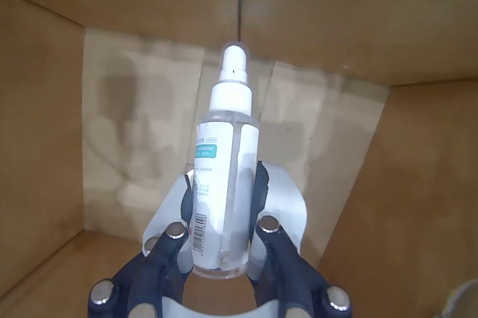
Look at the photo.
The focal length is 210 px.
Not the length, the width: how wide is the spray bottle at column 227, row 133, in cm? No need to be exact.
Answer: 4 cm.
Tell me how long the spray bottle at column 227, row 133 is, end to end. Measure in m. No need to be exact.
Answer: 0.14 m.
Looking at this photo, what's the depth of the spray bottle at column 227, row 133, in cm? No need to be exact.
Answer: 12 cm.
